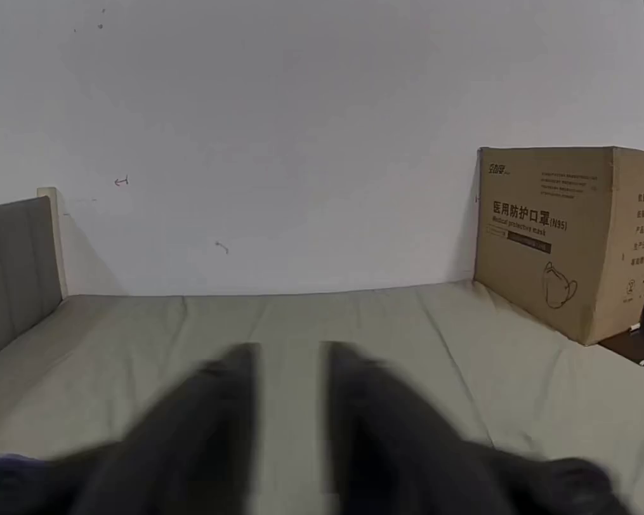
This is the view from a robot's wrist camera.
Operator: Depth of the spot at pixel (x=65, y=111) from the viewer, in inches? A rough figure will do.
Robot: That's 36 in.
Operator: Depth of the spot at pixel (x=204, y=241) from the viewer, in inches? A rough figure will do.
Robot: That's 44 in.
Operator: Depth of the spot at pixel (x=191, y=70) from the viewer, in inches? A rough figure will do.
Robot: That's 38 in.
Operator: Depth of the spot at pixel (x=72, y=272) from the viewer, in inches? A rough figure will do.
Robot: That's 42 in.
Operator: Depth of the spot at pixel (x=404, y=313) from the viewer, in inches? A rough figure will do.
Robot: That's 41 in.
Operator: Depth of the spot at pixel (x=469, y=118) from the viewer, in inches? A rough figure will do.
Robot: That's 46 in.
